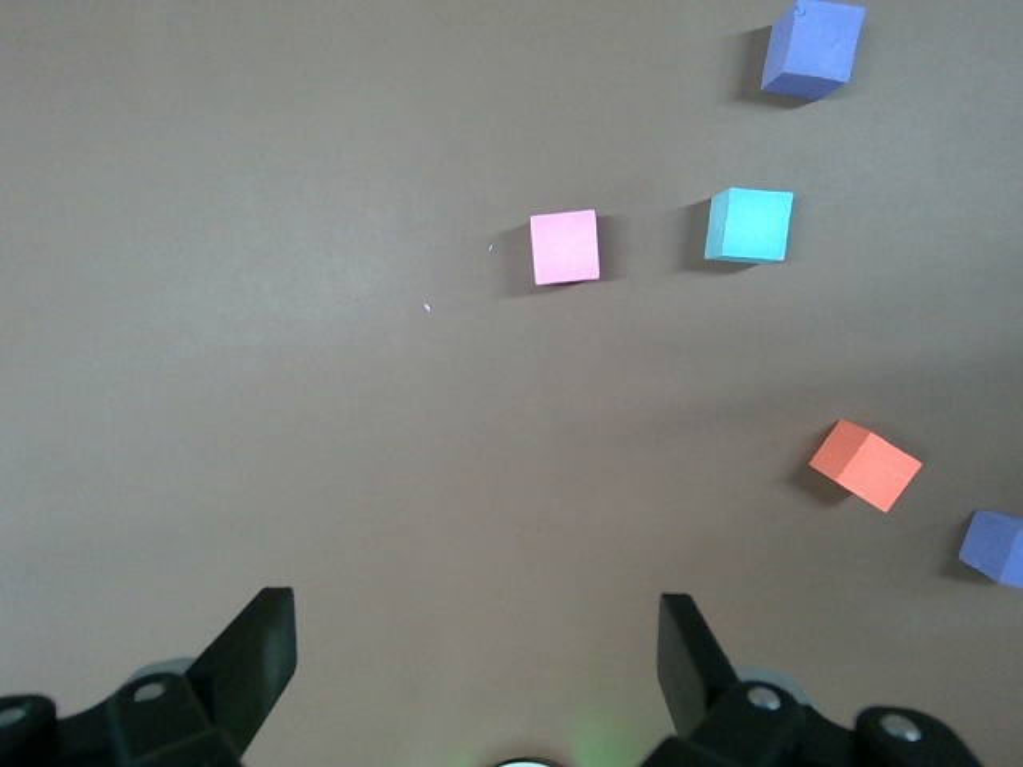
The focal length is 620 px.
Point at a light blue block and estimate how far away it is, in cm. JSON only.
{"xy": [747, 232], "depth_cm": 56.7}
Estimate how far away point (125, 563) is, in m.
0.70
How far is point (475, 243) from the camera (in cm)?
63.2
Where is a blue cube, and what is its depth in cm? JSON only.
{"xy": [811, 48], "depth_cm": 54.0}
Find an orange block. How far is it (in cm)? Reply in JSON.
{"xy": [854, 456], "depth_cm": 60.5}
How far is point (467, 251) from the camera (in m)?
0.63
